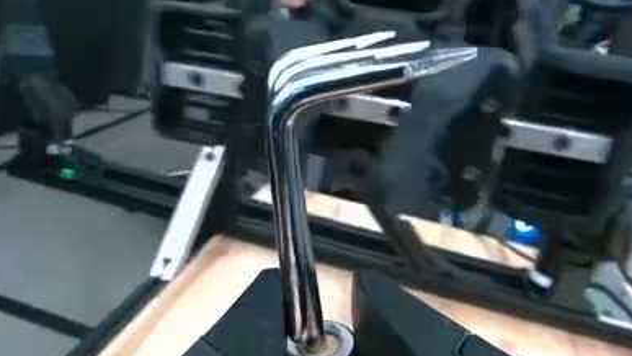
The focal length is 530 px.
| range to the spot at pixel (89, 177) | 62.0 centimeters. |
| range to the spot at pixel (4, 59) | 57.7 centimeters. |
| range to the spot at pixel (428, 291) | 54.9 centimeters. |
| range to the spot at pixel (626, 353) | 51.1 centimeters. |
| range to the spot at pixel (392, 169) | 14.4 centimeters. |
